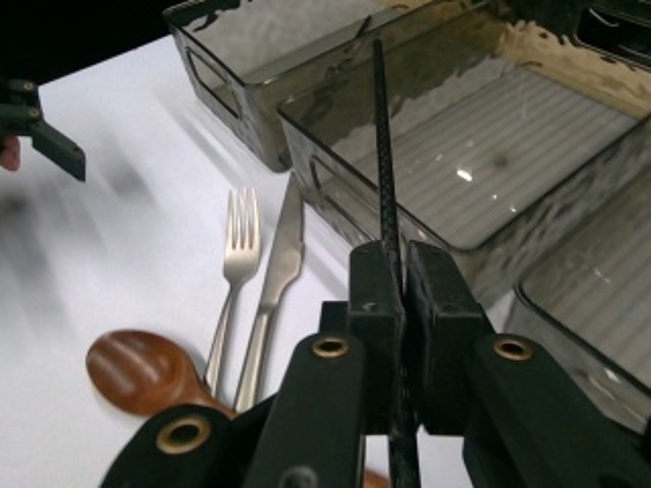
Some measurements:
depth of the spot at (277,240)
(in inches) 11.6 inches
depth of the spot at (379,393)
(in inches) 3.0 inches
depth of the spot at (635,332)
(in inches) 8.7 inches
